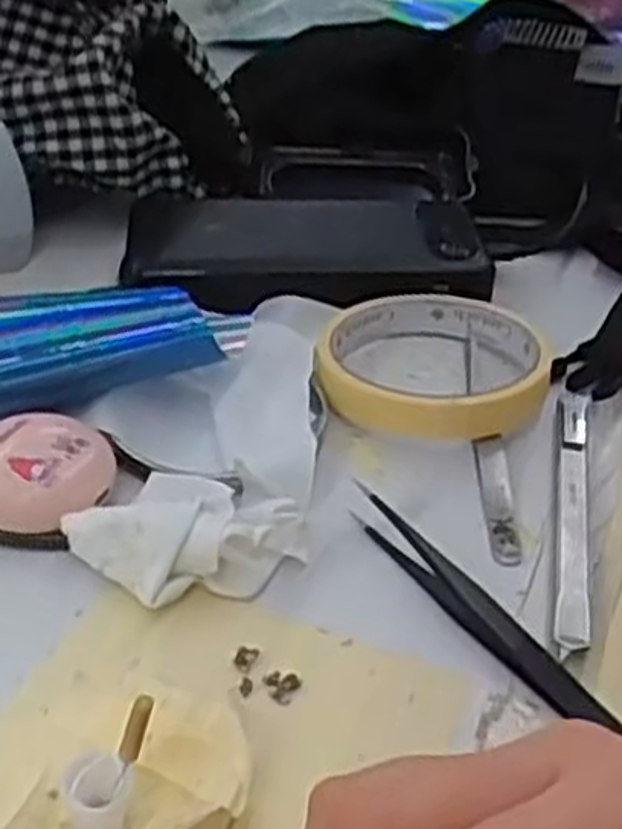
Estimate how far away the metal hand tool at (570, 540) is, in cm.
36.4
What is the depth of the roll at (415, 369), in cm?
41.9
